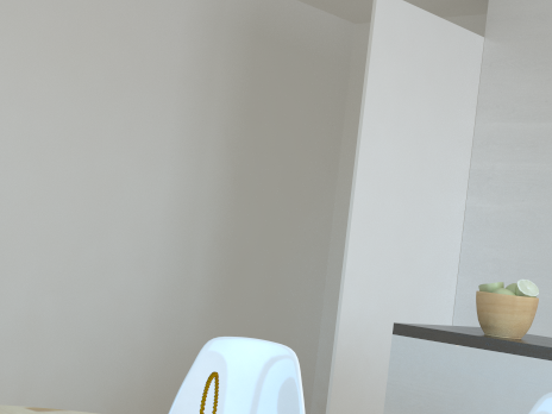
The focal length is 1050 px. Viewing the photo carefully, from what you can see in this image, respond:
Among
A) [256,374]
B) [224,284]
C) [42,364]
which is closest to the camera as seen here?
[256,374]

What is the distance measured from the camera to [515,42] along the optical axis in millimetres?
5446

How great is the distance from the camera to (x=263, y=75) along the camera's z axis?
6306mm

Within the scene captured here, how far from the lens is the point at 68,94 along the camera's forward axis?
5.25 metres

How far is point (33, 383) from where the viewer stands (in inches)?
204

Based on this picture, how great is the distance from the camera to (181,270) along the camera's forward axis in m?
5.89

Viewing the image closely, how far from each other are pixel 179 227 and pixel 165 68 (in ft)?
2.88

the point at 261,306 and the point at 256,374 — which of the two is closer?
the point at 256,374

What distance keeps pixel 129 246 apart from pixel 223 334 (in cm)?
92

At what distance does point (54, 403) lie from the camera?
5.28m

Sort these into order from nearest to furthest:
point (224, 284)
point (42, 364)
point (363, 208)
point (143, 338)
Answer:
1. point (363, 208)
2. point (42, 364)
3. point (143, 338)
4. point (224, 284)

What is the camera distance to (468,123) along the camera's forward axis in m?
5.50

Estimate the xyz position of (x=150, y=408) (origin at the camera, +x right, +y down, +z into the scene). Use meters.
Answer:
(-0.69, 1.11, 5.78)

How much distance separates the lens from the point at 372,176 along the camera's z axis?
16.1 feet

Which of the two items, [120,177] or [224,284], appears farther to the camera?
[224,284]

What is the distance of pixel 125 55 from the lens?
217 inches

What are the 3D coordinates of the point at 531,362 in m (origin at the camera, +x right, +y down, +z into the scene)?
(0.79, 0.48, 3.23)

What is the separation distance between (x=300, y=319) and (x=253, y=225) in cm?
77

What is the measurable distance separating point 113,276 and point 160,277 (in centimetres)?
33

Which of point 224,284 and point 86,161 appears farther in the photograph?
point 224,284

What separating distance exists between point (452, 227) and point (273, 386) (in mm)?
2834

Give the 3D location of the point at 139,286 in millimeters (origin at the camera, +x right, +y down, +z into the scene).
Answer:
(-734, 427, 5667)

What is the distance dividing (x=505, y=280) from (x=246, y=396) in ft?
9.24
